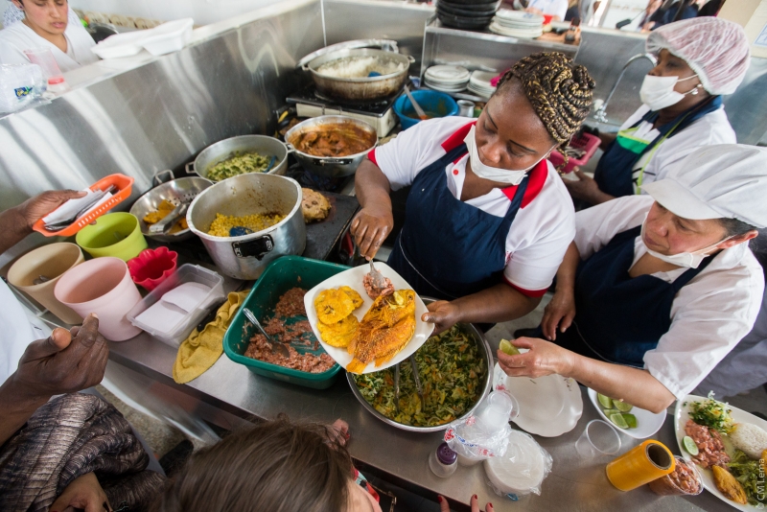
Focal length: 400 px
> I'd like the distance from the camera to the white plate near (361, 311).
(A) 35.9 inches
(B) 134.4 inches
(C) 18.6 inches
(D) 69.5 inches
(A)
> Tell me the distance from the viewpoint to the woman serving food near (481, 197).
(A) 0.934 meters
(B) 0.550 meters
(A)
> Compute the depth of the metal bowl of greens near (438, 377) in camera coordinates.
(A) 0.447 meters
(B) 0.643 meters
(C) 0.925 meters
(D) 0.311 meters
(C)
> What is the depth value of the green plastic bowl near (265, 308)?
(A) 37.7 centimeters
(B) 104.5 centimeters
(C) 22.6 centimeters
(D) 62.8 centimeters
(B)
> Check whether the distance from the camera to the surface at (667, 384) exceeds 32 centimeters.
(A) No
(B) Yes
(B)
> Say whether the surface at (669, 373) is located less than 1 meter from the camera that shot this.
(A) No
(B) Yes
(B)
